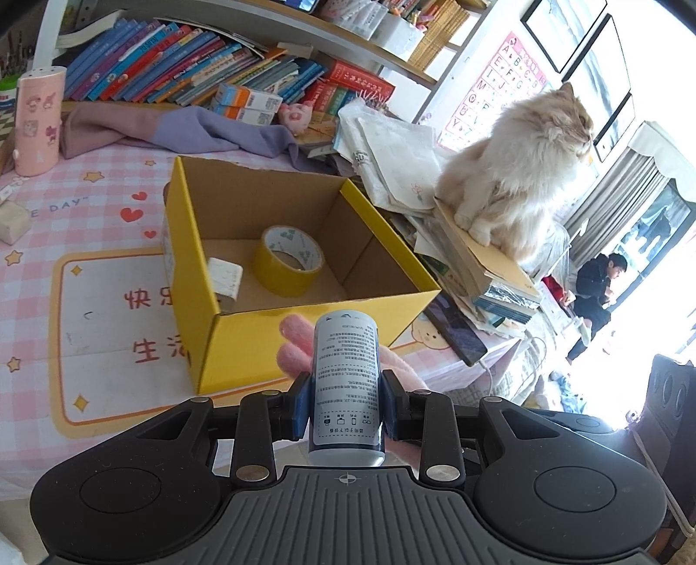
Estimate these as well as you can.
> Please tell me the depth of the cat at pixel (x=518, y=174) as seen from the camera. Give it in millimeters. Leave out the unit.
458
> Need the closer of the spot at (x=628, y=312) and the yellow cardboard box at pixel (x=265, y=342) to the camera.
yellow cardboard box at pixel (x=265, y=342)
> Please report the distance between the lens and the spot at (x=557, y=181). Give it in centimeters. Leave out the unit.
43.7
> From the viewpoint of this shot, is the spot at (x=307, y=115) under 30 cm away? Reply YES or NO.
NO
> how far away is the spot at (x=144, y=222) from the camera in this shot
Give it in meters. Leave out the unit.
0.359
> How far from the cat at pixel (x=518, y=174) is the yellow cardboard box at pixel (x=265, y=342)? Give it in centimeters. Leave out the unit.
47.4
